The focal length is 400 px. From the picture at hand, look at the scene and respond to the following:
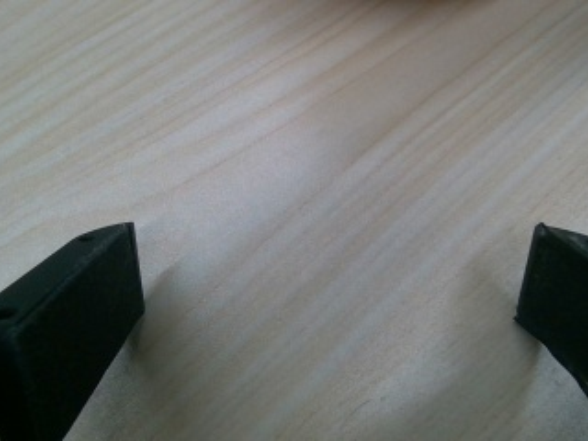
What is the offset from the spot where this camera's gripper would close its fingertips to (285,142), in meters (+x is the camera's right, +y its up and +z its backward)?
(-0.013, 0.029, -0.003)

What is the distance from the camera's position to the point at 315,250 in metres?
0.102

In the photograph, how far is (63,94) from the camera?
0.123 meters

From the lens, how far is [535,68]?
0.126 m

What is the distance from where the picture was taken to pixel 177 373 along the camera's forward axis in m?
0.090

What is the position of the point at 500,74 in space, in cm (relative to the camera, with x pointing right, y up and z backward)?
(6.5, 4.6, -12.5)

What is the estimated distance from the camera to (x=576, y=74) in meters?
0.124

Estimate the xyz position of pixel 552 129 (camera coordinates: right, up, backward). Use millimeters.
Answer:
(76, 27, -116)

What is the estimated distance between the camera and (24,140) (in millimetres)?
116

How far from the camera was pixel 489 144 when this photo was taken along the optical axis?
0.114 metres

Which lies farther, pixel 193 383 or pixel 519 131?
pixel 519 131

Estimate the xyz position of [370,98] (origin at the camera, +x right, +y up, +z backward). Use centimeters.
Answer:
(2.3, 3.7, -12.1)

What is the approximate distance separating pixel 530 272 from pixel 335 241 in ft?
0.144

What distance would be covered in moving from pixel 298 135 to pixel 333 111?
0.54 inches

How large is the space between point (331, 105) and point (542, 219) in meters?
0.066

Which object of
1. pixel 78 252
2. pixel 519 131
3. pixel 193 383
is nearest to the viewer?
pixel 78 252

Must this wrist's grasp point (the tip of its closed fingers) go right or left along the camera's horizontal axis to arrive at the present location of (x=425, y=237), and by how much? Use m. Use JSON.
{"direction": "right", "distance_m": 0.024}

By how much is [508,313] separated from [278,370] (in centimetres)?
5.6

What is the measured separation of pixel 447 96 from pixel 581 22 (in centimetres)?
5.9

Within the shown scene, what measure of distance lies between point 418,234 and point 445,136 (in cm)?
3.3

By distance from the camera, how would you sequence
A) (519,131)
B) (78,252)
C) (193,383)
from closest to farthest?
(78,252) < (193,383) < (519,131)

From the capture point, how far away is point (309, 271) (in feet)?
0.327

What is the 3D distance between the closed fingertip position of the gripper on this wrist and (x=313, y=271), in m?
0.015

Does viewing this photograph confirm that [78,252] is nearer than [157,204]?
Yes

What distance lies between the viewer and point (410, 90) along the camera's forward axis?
0.402ft

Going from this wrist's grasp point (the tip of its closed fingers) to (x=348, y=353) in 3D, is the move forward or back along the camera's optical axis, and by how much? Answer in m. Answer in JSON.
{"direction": "back", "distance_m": 0.021}

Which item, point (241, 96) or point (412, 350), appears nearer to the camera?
point (412, 350)
